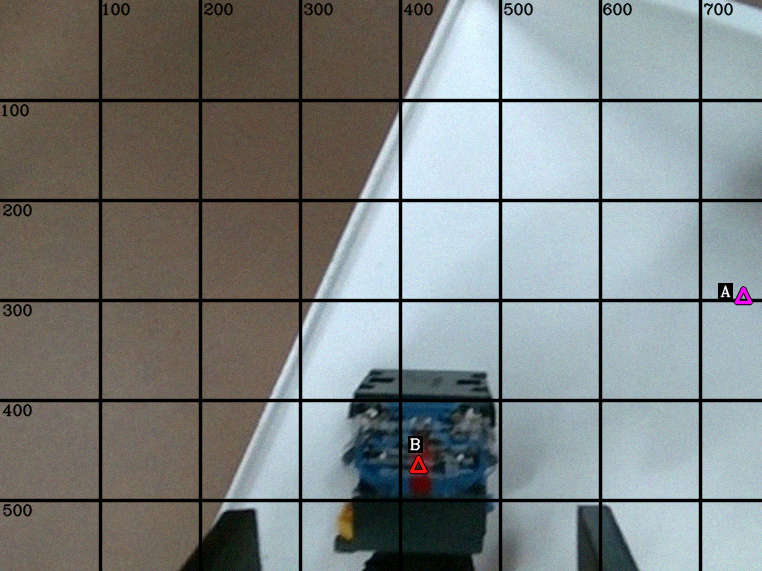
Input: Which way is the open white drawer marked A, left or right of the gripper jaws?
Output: My answer: right.
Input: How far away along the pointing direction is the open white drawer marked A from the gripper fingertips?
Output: Roughly 1.2 in ahead of the tips.
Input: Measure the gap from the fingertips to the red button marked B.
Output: Around 0.6 in to the red button marked B.
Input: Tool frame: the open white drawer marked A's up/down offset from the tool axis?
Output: Go 2.1 in up.
